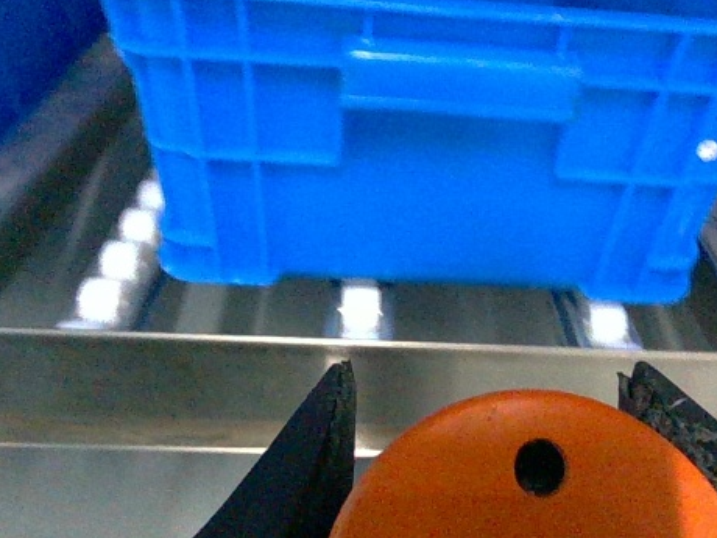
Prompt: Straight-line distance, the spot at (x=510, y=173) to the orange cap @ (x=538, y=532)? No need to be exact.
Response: 10 inches.

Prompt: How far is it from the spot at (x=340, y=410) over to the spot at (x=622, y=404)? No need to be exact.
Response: 2 inches.

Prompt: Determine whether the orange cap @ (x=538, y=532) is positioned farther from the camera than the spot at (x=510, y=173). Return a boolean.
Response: False

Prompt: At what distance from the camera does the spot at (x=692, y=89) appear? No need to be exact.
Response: 10 inches.

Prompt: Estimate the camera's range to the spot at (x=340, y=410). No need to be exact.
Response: 3 inches.

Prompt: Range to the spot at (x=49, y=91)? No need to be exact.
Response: 22 inches.

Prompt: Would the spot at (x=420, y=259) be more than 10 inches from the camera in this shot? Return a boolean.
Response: True

